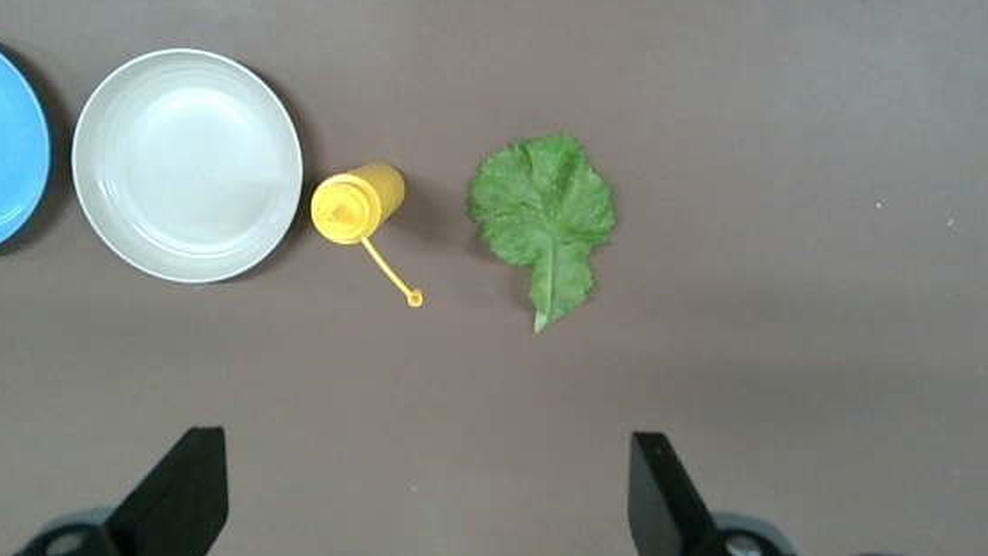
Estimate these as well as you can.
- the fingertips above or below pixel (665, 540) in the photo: above
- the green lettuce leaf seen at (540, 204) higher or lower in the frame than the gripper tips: higher
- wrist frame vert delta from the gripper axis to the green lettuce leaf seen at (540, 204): 0.5 centimetres up
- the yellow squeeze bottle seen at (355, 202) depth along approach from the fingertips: 29.2 centimetres
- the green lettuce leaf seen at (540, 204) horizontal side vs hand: right
